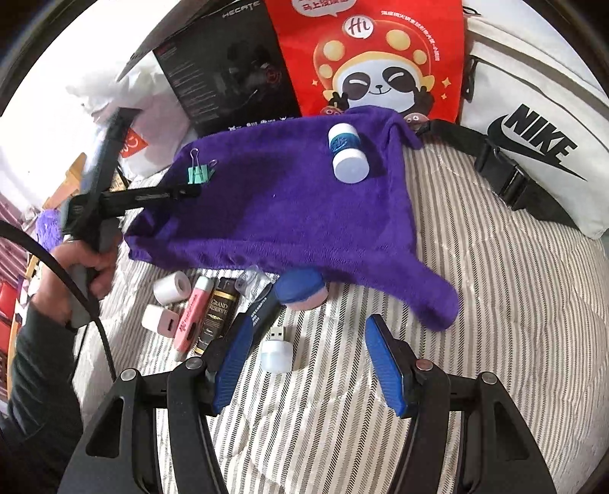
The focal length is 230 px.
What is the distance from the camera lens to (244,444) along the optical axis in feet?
0.44

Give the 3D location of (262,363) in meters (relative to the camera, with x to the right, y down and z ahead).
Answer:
(-0.034, 0.076, 0.154)

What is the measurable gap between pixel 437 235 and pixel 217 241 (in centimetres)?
19.6

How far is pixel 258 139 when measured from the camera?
0.30 metres

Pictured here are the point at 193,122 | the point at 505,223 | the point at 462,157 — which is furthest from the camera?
the point at 193,122

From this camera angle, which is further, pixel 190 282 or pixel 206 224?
pixel 206 224

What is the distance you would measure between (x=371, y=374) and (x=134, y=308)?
0.28m

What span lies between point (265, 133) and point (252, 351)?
0.28 metres

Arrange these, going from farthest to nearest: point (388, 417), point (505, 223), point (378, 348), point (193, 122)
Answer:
point (193, 122), point (505, 223), point (388, 417), point (378, 348)

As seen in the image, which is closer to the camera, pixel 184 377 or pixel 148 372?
pixel 184 377

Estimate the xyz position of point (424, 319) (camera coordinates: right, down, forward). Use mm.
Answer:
(84, 45, 152)

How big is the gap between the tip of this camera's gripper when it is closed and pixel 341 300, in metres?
0.06

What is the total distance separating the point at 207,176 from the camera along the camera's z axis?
29.8cm

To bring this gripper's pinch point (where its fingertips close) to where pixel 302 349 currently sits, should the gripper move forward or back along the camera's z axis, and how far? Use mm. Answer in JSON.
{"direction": "forward", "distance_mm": 40}

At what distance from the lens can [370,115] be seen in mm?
242

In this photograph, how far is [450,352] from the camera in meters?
0.14

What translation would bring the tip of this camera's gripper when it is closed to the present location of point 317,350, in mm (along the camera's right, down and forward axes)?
(5, 33, 37)

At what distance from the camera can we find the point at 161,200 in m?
0.19

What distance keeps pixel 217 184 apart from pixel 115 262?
172 mm

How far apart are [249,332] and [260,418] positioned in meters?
0.10

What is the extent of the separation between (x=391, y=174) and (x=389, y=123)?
8.3 centimetres

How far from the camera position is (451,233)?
18.7cm

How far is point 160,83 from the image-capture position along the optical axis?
0.859 ft

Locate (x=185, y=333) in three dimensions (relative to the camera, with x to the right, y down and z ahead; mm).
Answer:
(-112, 68, 184)

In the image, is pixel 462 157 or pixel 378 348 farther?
pixel 462 157

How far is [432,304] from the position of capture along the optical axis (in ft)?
0.47

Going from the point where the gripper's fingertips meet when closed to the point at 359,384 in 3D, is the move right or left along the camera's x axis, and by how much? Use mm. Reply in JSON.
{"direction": "right", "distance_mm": 35}
